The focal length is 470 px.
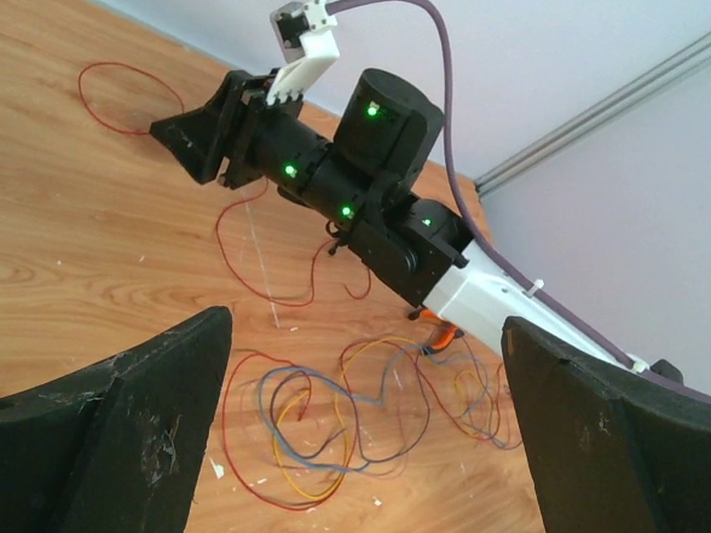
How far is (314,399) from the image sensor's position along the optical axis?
48.1 cm

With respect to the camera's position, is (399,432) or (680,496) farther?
(399,432)

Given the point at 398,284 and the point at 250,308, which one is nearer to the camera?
the point at 398,284

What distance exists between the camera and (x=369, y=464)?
493 millimetres

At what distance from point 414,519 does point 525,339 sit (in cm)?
45.1

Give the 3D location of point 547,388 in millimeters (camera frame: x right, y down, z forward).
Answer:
(45, 29, 110)

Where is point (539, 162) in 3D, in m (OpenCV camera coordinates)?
(0.381, -0.215, 0.962)

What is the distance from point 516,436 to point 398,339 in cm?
26.5

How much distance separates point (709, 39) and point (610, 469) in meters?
0.953

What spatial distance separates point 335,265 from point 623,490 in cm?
51.7

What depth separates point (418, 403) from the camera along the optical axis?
585 mm

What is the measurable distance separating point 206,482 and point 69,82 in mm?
380

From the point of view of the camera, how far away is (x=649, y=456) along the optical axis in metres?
0.070

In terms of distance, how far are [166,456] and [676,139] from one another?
941 mm

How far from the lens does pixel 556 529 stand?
10.4 centimetres

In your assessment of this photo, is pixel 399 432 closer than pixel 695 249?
Yes

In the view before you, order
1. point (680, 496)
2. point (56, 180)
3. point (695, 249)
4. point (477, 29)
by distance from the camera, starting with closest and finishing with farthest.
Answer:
point (680, 496) → point (56, 180) → point (477, 29) → point (695, 249)

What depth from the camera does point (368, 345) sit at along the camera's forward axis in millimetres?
567

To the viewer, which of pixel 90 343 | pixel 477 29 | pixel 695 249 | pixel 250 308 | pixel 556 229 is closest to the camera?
pixel 90 343

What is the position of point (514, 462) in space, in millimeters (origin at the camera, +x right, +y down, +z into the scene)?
(228, 281, 671)

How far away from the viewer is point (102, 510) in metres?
0.081

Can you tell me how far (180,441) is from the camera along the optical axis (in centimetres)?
11.3

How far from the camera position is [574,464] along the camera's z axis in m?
0.095
